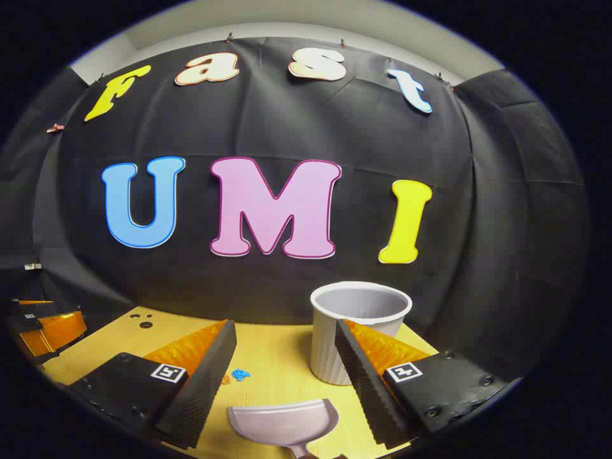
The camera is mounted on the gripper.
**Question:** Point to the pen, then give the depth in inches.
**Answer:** pen not visible

**Question:** Find a white ribbed garbage bin and give the pixel.
**Answer:** (326, 343)

**Question:** The spot at pixel (202, 356) or the spot at pixel (229, 222): which one is nearer the camera?
**Answer:** spot at pixel (202, 356)

